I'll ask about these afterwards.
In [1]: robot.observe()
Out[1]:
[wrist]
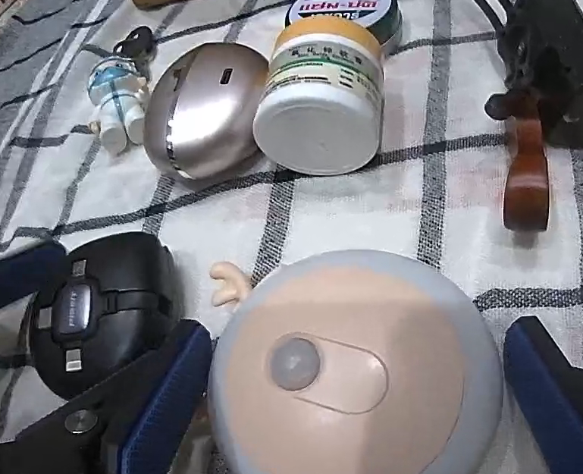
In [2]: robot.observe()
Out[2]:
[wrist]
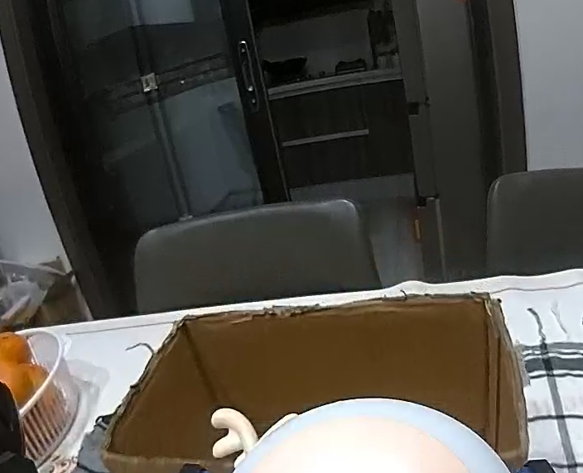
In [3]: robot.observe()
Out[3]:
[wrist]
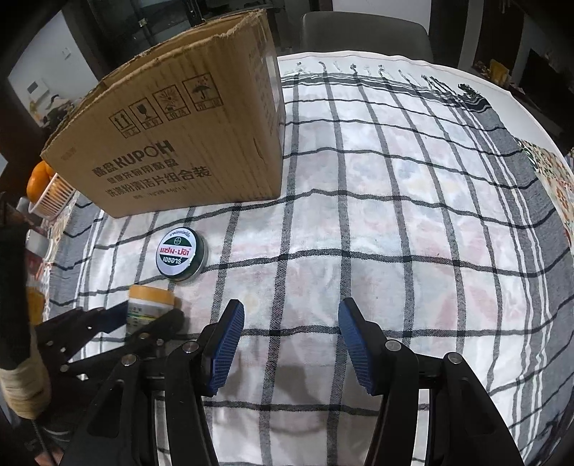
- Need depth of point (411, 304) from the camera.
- About 14.5cm.
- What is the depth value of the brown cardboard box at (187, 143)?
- About 12.6cm.
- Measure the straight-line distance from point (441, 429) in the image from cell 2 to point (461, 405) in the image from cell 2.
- About 28.1cm.
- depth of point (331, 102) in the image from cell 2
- About 328.8cm.
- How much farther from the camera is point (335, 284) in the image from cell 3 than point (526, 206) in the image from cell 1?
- 5.6cm.
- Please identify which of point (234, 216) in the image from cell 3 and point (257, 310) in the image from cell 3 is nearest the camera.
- Point (257, 310) in the image from cell 3.
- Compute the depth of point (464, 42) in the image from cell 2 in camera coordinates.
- About 145.2cm.
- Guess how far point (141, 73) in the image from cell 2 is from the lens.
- About 156.5cm.
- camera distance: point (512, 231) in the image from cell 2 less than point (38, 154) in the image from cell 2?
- Yep.
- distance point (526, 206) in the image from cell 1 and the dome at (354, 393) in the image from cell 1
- About 6.2cm.
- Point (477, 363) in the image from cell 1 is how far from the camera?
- About 9.1cm.
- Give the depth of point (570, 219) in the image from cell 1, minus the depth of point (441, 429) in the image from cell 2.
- 2.5cm.
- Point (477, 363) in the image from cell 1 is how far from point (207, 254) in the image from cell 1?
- About 9.5cm.
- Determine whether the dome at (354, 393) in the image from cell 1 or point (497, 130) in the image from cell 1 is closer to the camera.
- The dome at (354, 393) in the image from cell 1.
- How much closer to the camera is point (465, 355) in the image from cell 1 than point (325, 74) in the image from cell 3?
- 20.9cm.
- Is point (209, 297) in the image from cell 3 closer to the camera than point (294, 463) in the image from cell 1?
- Nope.
